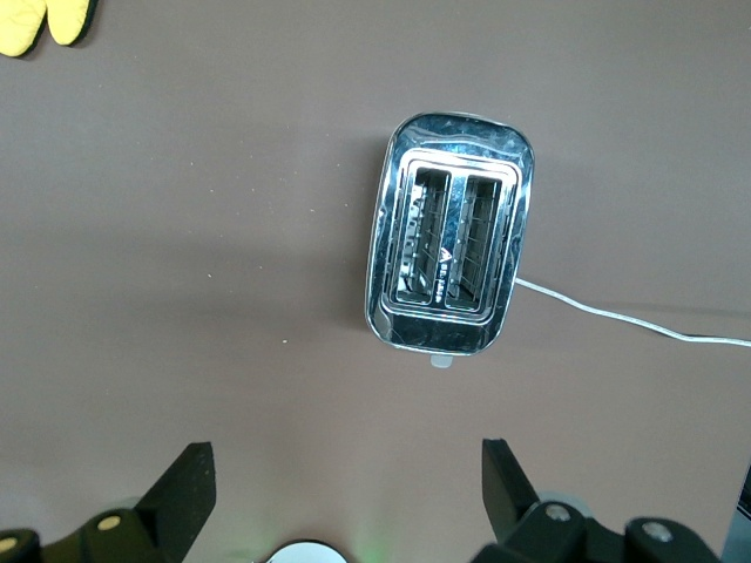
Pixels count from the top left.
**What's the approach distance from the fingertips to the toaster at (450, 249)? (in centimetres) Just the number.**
30

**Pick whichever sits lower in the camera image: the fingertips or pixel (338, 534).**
pixel (338, 534)

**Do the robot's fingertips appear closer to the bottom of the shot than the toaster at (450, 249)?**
yes

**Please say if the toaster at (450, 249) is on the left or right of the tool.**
right

